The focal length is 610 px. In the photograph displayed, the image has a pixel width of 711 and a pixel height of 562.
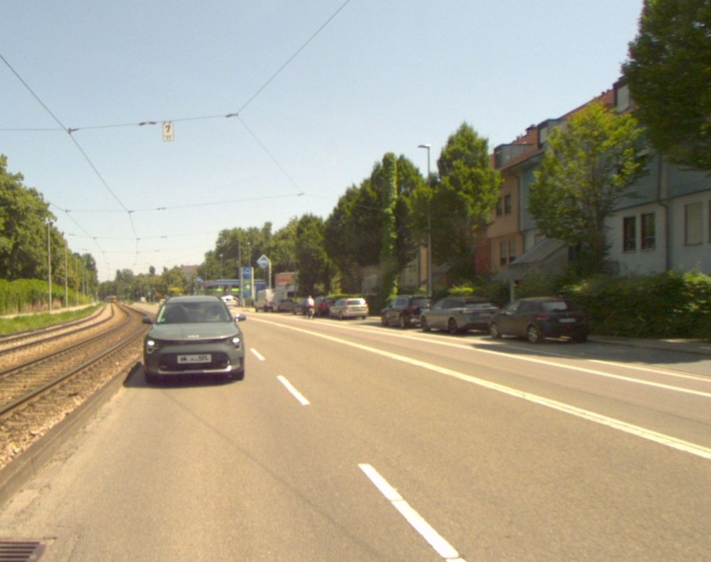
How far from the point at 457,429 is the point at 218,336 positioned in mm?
4965

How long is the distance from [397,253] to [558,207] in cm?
1843

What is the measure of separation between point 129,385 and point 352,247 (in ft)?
123

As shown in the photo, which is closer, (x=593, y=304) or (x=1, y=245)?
(x=593, y=304)

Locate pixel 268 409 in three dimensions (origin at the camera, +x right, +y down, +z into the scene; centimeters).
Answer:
(-137, 191, 891)

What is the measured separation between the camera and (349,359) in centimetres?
1529

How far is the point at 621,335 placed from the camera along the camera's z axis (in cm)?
2295

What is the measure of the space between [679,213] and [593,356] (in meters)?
10.8

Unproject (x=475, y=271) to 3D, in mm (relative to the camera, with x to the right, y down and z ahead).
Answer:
(6163, -458, 37612)

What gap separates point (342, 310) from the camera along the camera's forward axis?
141 ft

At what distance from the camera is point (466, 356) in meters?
17.3

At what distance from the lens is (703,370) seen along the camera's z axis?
52.4ft

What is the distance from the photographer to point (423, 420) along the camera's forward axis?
8226 millimetres

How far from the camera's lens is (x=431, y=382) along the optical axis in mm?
11634

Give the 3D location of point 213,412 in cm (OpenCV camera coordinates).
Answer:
(-212, 190, 857)

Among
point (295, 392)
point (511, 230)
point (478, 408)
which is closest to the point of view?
point (478, 408)

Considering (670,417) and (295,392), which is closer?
(670,417)

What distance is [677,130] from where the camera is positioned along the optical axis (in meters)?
19.4

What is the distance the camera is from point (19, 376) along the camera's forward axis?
38.5 feet

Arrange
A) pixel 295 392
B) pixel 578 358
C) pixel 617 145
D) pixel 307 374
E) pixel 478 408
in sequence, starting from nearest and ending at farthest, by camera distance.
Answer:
pixel 478 408 < pixel 295 392 < pixel 307 374 < pixel 578 358 < pixel 617 145

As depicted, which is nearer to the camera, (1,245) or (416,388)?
(416,388)

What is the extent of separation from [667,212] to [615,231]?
3.20m

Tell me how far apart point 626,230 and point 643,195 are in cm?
197
